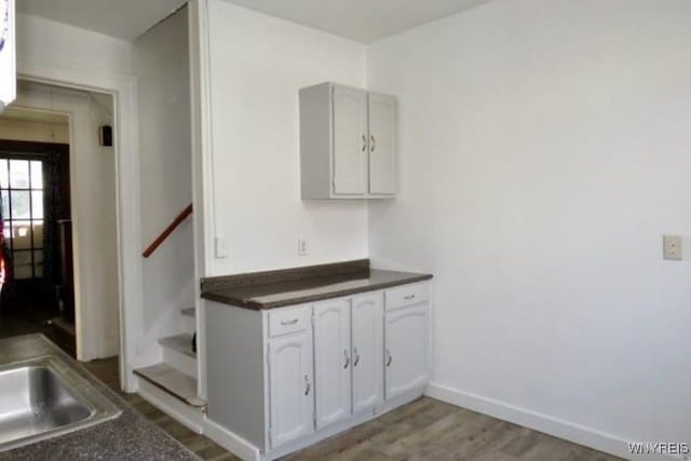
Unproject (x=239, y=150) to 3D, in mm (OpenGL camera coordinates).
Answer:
(-649, 488, -3029)

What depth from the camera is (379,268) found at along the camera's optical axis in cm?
378

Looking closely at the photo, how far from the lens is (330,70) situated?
355cm

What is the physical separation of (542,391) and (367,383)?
102 cm

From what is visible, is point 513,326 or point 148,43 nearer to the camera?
point 513,326

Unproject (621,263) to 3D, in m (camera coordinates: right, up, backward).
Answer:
(1.43, -0.17, -2.57)

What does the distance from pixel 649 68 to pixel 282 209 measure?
2189mm

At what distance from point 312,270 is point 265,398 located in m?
1.09

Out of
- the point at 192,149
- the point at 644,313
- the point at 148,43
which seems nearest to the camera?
the point at 644,313

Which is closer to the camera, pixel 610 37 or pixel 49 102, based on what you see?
pixel 610 37

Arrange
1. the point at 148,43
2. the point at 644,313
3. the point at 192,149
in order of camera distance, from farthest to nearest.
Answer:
1. the point at 148,43
2. the point at 192,149
3. the point at 644,313

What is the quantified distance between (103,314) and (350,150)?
9.28 feet

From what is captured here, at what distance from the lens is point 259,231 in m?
3.15

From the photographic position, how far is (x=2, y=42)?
0.80 m

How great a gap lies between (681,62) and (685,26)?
163 millimetres

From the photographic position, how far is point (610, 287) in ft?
8.57

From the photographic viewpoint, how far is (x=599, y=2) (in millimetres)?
2594

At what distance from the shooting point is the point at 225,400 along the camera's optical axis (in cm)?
282

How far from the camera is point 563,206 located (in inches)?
109

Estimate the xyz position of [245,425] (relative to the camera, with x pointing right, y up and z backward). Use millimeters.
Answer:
(-539, -1055, -2680)

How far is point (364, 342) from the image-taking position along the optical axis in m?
3.00

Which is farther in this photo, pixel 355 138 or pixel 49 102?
pixel 49 102

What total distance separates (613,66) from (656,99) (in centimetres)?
28
